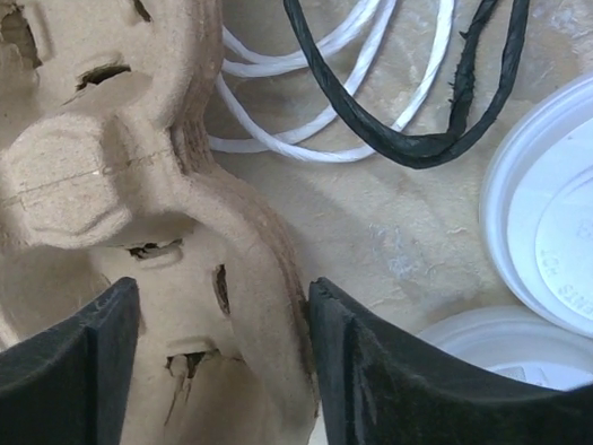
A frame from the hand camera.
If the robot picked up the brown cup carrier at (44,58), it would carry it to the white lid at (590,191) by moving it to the right in the frame.
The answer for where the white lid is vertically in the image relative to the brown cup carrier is down.
